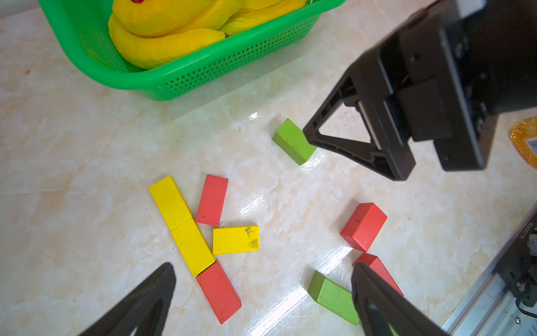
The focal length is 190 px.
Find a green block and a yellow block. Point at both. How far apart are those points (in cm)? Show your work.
Green block: at (289, 138), depth ≈ 27.2 cm
Yellow block: at (232, 239), depth ≈ 24.3 cm
Offset across the image ≈ 15.0 cm
Depth offset = 27.2 - 24.3 = 2.9 cm
Total distance = √(offset across the image² + depth offset²) = √(15.0² + 2.9²) = 15.3 cm
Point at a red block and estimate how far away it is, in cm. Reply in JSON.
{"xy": [222, 298], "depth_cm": 22.8}
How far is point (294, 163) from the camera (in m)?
0.29
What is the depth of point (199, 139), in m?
0.28
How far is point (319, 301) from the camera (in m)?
0.23
